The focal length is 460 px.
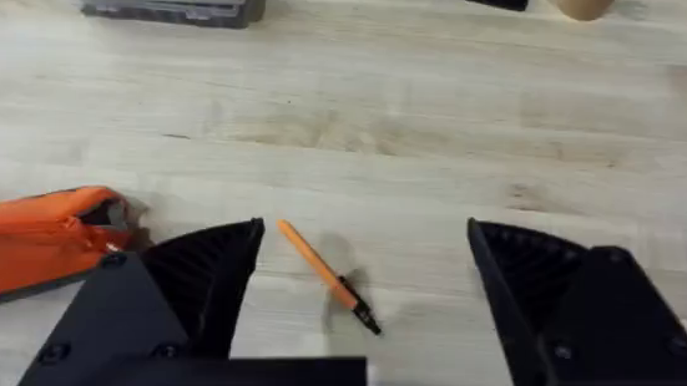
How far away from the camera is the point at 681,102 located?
0.47 metres

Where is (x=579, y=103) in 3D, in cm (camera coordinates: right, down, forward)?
(25.4, -9.6, 48.1)

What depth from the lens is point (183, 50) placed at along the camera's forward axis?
1.718ft

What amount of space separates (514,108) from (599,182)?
114 millimetres

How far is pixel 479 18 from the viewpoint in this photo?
51.6cm

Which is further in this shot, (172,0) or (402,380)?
(172,0)

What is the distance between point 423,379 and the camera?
0.41 metres

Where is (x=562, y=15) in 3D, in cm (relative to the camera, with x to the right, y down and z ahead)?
(25.2, -20.4, 51.1)

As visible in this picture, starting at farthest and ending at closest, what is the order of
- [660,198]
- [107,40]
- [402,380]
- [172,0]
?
[107,40], [172,0], [660,198], [402,380]

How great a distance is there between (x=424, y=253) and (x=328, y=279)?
97 millimetres

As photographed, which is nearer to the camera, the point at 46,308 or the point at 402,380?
the point at 402,380

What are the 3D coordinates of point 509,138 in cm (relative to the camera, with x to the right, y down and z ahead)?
(17.5, -5.7, 47.4)

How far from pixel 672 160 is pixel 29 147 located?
67.7 centimetres

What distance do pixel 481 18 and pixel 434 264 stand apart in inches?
11.41

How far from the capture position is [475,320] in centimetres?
42.6

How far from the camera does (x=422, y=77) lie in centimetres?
49.9

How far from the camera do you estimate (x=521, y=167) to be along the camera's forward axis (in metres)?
0.46

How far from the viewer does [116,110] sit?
50.7cm

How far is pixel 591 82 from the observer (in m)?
0.49

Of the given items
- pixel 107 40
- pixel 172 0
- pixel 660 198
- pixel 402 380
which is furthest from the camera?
pixel 107 40

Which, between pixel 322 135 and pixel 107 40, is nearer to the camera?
pixel 322 135

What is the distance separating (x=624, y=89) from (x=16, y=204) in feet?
1.99

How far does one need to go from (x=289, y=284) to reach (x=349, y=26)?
29.6 centimetres
